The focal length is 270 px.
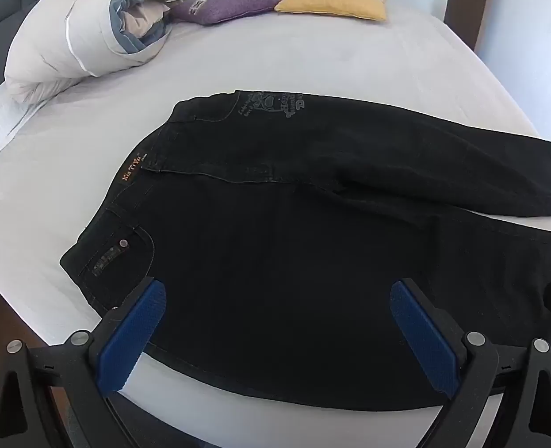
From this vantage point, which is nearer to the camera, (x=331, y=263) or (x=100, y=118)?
(x=331, y=263)

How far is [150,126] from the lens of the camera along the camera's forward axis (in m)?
0.482

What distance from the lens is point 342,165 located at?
1.087 feet

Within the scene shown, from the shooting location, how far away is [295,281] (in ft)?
0.851

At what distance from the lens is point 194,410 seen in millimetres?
202

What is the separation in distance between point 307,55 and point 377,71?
0.189 m

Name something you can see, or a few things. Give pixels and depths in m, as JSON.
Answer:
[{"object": "yellow cushion", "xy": [334, 0], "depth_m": 0.808}, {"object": "rolled duvet", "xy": [82, 22], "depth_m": 0.512}, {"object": "purple cushion", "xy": [229, 4], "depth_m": 0.827}, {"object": "white bed", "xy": [285, 55], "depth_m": 0.615}]

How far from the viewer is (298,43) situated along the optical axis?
26.00 inches

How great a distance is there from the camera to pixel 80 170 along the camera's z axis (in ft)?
1.388

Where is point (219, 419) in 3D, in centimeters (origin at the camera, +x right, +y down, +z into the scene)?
(-5.1, 17.5, 19.8)

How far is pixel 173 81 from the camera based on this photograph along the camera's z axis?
1.935ft

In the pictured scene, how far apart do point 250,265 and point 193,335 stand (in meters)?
0.088

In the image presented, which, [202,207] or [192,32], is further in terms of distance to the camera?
[192,32]

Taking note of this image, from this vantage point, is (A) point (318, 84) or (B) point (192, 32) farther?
(B) point (192, 32)

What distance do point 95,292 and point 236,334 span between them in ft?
0.532

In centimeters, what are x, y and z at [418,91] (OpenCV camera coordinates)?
(31.2, -28.7, 49.5)

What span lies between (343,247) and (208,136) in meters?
0.245

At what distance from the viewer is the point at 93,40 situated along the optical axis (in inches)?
21.56
